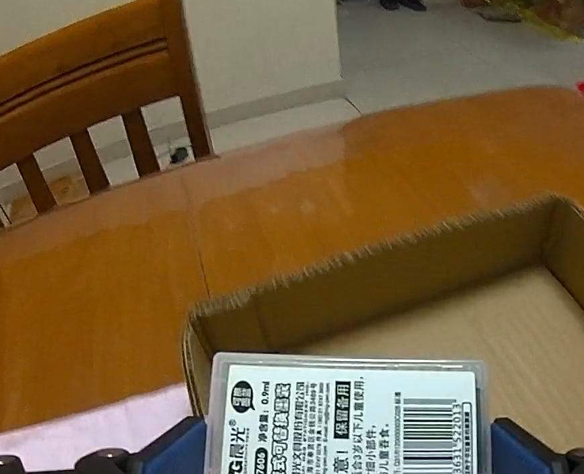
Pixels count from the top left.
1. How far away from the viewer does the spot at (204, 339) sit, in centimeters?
~27.1 cm
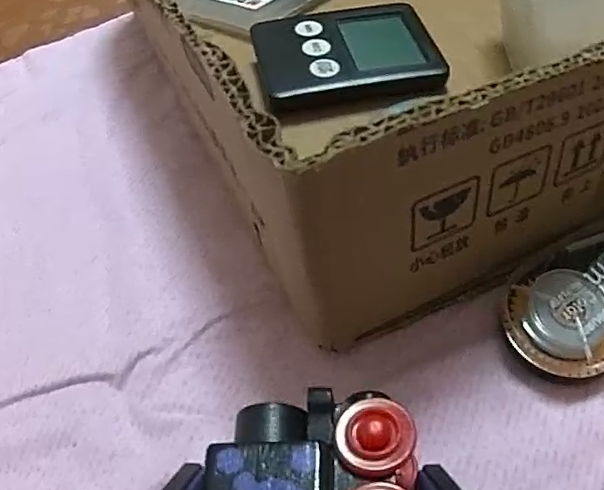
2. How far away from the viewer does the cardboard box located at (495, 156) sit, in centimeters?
~15.3 cm
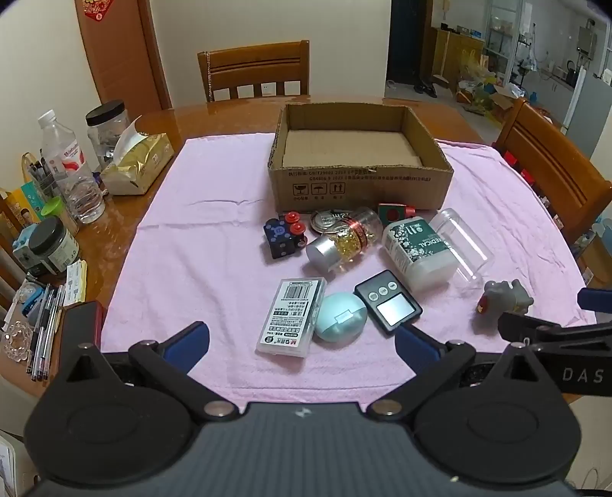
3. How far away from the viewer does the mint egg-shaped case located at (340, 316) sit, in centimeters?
~27.5 cm
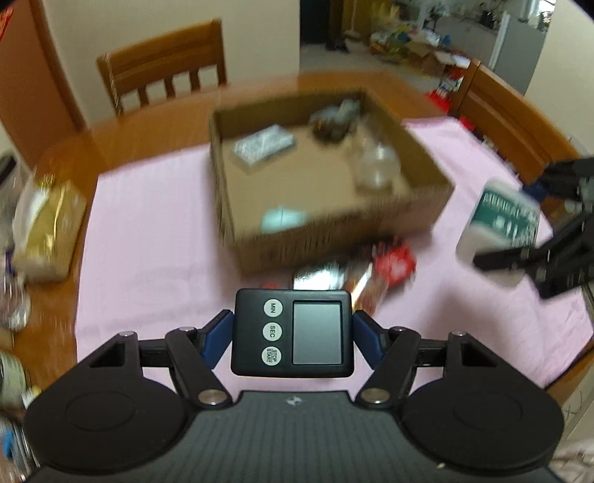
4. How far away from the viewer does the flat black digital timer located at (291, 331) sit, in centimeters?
~14.0 cm
